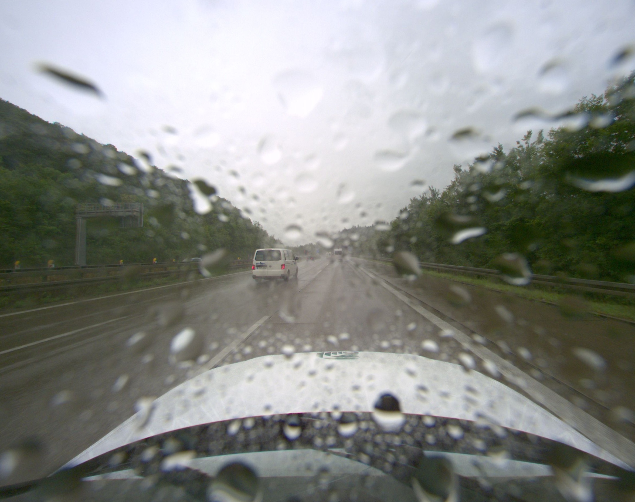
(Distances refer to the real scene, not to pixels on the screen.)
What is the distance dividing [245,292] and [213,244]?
70.6m

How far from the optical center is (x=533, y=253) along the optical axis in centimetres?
1509

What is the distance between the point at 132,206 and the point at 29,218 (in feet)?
36.4

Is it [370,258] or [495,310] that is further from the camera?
[370,258]

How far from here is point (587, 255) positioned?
361 inches

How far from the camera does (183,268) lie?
62.5 feet

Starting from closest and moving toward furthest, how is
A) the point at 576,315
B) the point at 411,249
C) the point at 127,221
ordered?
the point at 576,315 → the point at 127,221 → the point at 411,249

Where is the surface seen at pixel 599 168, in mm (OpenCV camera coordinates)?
(11183, -3210, 9692)

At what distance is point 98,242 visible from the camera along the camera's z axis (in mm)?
42084

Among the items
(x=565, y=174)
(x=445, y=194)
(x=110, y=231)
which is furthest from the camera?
(x=110, y=231)

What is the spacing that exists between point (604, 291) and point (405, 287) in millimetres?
5942

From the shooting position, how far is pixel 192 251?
6458cm

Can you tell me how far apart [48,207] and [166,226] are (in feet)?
84.0

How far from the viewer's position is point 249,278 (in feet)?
43.4

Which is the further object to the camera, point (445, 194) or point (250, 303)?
point (445, 194)

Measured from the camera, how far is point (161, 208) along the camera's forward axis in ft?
203

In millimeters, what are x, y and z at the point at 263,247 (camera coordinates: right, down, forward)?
(-2666, -179, 13275)

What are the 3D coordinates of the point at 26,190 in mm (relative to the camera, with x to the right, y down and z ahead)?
(-36020, -7348, 34969)

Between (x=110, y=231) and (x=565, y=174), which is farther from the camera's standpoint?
(x=110, y=231)

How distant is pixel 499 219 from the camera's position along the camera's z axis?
1709 cm

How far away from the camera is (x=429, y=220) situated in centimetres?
2765

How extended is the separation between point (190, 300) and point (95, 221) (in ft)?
152

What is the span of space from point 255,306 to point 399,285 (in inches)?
277
